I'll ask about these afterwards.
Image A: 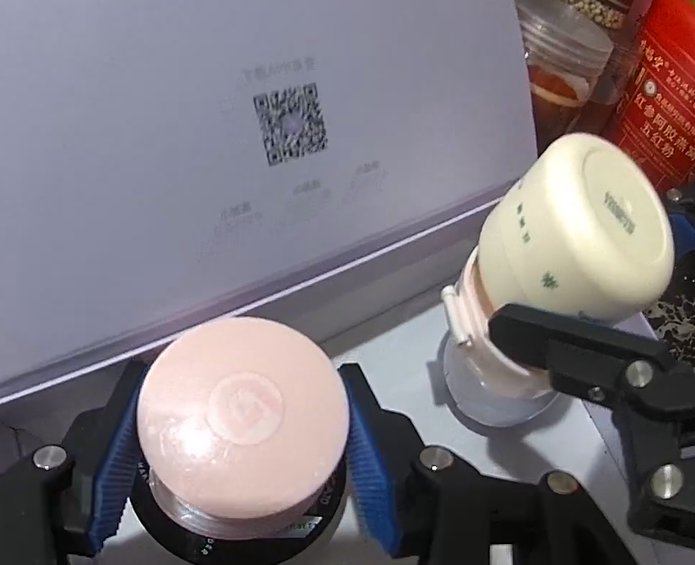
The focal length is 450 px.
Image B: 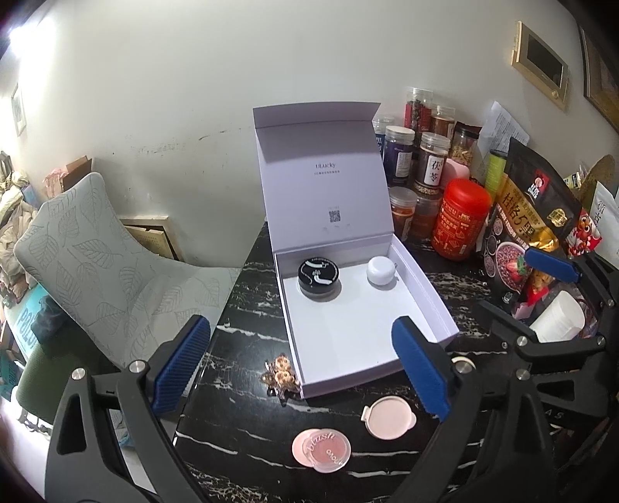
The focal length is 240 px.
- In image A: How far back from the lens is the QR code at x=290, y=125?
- 10.9 cm
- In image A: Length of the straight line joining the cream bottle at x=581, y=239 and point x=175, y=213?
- 9.9 cm
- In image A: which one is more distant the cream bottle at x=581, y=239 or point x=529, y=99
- point x=529, y=99
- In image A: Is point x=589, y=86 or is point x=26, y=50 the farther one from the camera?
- point x=589, y=86
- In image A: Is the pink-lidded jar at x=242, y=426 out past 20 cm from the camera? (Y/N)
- N
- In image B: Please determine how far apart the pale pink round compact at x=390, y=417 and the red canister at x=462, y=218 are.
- 35.2 cm
